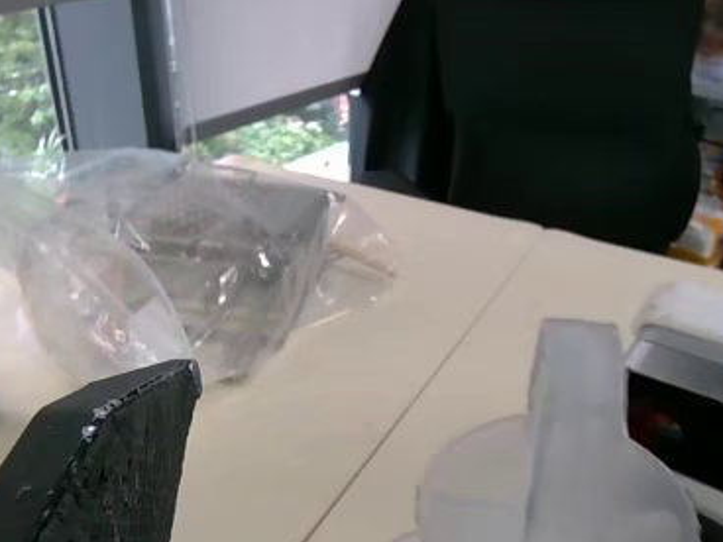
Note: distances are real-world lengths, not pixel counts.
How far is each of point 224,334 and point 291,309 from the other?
5.5 centimetres

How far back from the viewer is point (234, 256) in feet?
1.677

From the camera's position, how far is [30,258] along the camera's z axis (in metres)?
0.426

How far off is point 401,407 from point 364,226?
18.2 cm

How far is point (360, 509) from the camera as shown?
0.416 metres

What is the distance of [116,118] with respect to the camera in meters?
1.050

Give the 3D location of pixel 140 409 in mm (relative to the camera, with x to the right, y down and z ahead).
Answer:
(-24, 15, 84)

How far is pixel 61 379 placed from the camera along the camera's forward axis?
1.655 feet

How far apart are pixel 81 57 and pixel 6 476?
1.064 metres

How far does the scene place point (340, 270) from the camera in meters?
0.614

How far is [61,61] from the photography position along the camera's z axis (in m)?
1.050

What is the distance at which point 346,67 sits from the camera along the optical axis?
1332 millimetres

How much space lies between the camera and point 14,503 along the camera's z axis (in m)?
0.065

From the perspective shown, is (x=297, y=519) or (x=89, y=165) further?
(x=89, y=165)

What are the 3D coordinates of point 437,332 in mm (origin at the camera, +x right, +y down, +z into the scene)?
(56, 47, 575)

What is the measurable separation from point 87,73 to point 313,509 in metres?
0.806

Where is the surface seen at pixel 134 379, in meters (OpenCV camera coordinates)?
(-0.026, 0.013, 0.089)

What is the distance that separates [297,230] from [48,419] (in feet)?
1.584

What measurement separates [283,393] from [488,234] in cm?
30.4

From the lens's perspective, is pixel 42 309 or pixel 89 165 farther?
pixel 89 165
